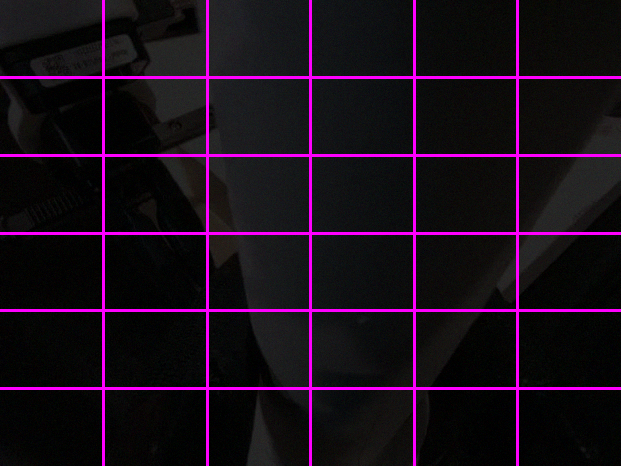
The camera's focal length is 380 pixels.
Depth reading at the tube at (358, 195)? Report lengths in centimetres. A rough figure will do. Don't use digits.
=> five centimetres
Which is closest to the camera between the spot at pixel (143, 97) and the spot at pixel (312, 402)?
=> the spot at pixel (312, 402)
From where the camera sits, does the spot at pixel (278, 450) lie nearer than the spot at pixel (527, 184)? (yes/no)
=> no
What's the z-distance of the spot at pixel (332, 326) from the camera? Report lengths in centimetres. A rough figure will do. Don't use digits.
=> six centimetres
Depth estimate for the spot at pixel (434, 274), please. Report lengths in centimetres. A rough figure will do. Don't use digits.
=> six centimetres
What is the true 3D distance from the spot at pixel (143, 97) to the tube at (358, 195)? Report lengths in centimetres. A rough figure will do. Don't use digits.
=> twenty centimetres
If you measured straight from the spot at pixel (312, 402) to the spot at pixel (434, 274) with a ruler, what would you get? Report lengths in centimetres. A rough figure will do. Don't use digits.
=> four centimetres
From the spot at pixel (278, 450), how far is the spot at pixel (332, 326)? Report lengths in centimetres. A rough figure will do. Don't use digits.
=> five centimetres
